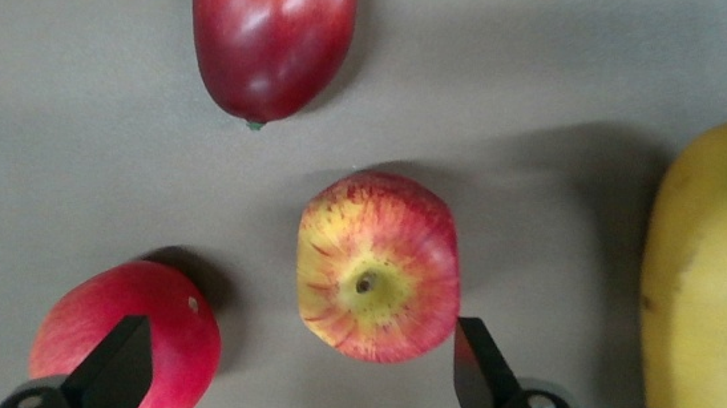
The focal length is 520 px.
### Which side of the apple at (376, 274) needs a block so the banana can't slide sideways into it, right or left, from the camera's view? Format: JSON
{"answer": "right"}

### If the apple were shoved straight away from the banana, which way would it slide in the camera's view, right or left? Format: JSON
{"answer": "left"}

